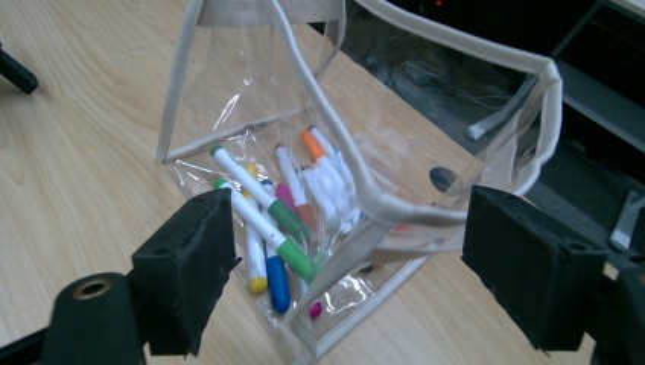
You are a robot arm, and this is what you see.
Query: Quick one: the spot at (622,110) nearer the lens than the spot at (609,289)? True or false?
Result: false
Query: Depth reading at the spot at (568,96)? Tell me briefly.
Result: It's 153.0 centimetres away.
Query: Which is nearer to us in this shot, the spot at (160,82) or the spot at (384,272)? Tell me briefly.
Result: The spot at (384,272) is closest.
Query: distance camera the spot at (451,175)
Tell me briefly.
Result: Roughly 44.4 centimetres.
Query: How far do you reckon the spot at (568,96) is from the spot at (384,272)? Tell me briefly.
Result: That's roughly 169.7 centimetres.
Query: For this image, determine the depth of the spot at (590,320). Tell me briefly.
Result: It's about 6.4 centimetres away.
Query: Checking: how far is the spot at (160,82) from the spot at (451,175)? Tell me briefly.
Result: ~39.5 centimetres
